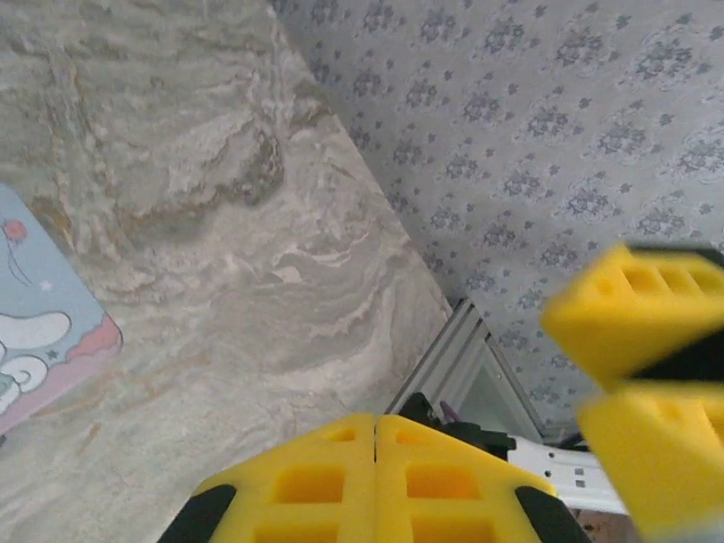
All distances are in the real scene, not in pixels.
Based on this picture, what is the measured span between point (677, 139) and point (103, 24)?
61.0 centimetres

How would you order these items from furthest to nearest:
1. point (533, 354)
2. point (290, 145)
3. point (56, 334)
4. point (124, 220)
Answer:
point (533, 354), point (290, 145), point (124, 220), point (56, 334)

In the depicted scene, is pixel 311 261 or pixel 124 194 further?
pixel 311 261

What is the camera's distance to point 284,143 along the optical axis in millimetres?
545

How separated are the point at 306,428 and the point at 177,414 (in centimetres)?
13.6

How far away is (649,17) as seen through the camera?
458mm

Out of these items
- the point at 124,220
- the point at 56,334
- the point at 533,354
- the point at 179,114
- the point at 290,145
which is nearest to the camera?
the point at 56,334

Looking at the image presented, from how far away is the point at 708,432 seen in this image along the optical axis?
0.258 ft

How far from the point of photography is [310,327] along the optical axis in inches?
19.54

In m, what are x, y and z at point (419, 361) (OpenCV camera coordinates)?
(0.078, 0.122, 0.610)

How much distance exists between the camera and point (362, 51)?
626 mm

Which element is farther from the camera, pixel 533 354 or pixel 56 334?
pixel 533 354

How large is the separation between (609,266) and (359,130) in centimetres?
60.9

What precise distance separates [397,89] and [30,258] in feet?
1.641

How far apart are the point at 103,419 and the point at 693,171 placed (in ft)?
2.074

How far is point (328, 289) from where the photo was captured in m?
0.531

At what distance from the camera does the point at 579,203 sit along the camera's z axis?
569 mm

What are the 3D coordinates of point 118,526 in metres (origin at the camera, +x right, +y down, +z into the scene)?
(-0.179, 0.187, 0.324)

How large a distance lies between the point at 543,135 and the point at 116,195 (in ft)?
1.580

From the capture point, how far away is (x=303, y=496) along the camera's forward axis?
73 millimetres

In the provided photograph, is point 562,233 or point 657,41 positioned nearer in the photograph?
point 657,41

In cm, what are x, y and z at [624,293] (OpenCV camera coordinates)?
(7.0, 0.6, 11.9)

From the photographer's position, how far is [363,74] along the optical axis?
0.640 metres
